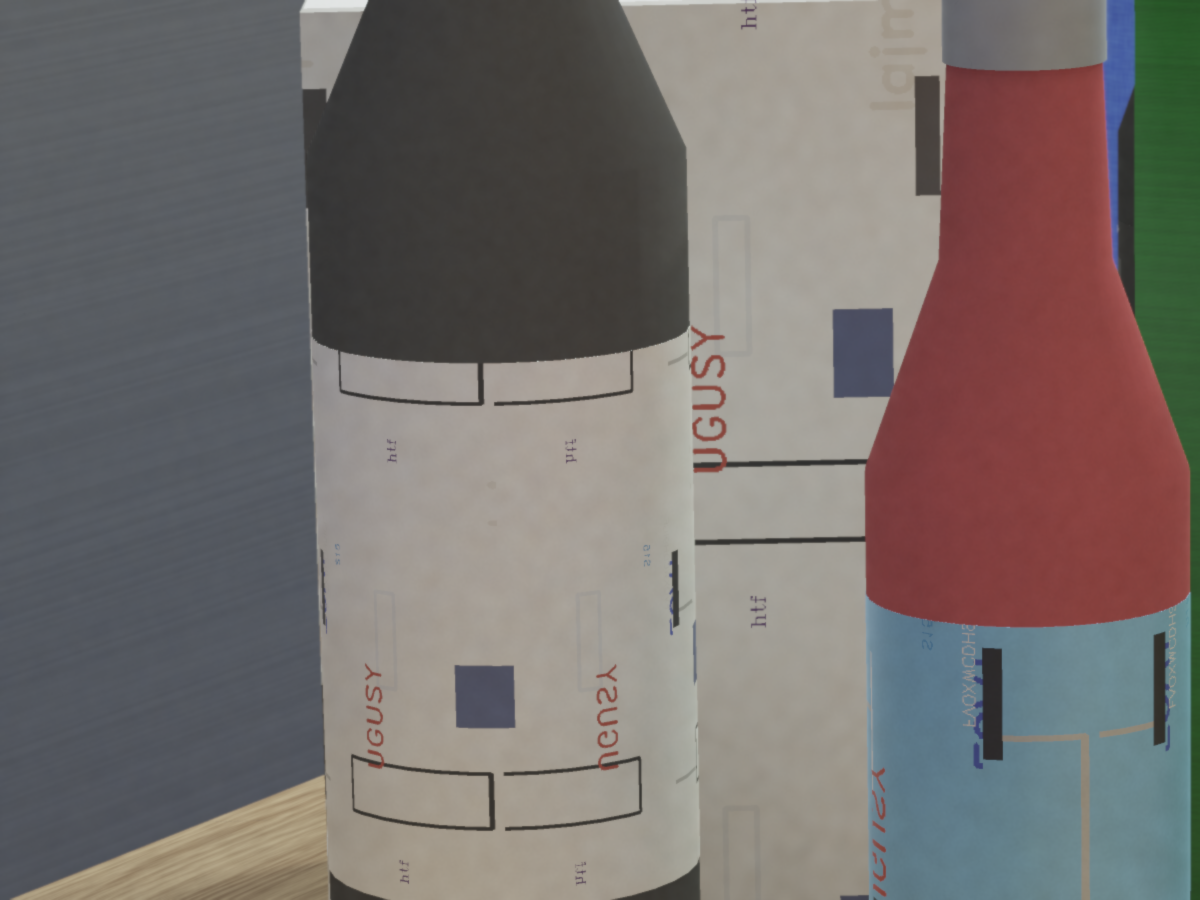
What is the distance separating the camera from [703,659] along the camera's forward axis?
1191 millimetres

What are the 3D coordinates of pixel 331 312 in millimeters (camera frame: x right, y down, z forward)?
(-53, -27, 1072)

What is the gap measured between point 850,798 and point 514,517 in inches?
6.54

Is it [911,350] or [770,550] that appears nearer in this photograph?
[911,350]

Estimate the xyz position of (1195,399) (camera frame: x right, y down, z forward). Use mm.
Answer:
(130, -11, 1190)

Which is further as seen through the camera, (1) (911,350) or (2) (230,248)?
(2) (230,248)

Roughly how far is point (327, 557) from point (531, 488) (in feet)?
0.168

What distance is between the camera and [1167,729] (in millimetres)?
996

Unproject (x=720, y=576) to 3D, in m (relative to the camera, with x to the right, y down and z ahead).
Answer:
(0.026, 0.028, 1.187)

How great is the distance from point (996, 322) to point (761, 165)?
0.195 meters

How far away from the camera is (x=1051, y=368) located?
979 mm

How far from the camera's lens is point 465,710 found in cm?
107.0

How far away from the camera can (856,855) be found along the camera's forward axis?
1200 mm

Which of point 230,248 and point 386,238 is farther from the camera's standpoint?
point 230,248

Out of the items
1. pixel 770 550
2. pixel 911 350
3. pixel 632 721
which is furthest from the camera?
pixel 770 550

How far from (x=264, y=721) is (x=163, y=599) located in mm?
70

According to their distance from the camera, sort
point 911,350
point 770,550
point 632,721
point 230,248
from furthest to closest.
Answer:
point 230,248 → point 770,550 → point 632,721 → point 911,350

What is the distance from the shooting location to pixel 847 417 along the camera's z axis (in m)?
1.180

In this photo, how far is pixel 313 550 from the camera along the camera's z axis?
1709 millimetres

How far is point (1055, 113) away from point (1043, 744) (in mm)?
114

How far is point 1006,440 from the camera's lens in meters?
0.978

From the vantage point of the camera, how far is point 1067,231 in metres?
0.982

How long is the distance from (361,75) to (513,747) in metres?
0.135
